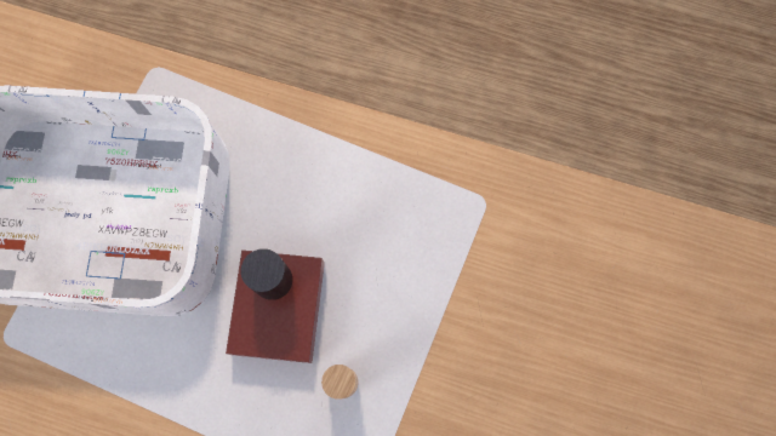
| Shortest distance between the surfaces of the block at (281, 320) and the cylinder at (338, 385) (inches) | 0.9 in |
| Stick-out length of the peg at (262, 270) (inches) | 2.5 in |
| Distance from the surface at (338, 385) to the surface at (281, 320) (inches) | 4.0 in |
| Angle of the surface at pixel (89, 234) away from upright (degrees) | 90° |
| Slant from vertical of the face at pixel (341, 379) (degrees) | 90° |
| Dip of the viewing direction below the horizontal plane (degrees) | 76° |
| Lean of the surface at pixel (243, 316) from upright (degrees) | 90° |
